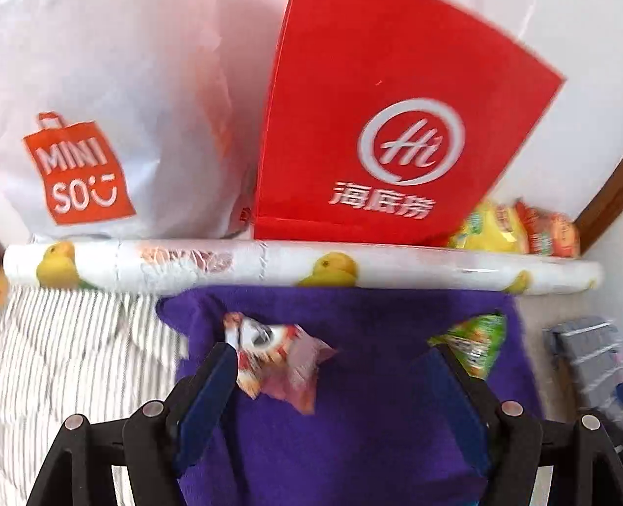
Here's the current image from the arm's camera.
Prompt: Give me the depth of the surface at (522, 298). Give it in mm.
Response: It's about 361 mm away.

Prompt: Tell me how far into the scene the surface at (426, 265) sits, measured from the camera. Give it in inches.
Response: The surface at (426, 265) sits about 10.6 in away.

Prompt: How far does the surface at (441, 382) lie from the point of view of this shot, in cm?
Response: Depth: 8.9 cm.

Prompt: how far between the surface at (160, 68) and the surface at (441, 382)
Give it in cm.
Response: Looks like 20.3 cm.

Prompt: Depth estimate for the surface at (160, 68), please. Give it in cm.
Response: Maybe 13.2 cm.

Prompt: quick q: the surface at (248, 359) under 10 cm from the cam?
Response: No.

